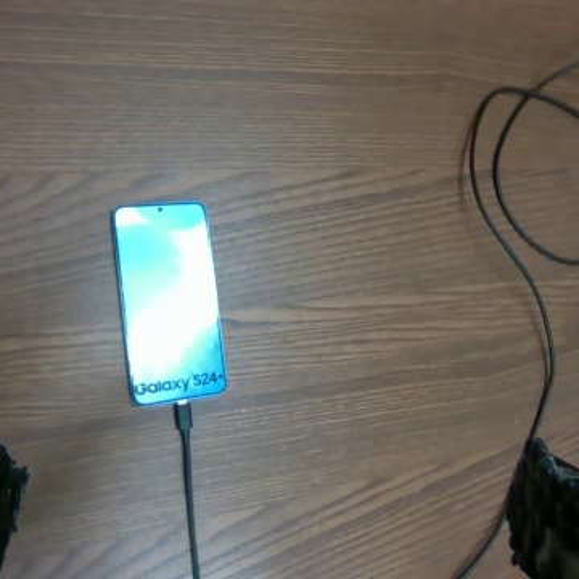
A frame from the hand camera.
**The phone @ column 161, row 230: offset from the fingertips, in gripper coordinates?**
left: 88 millimetres, down: 68 millimetres, forward: 323 millimetres

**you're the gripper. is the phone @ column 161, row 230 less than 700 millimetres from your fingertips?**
yes

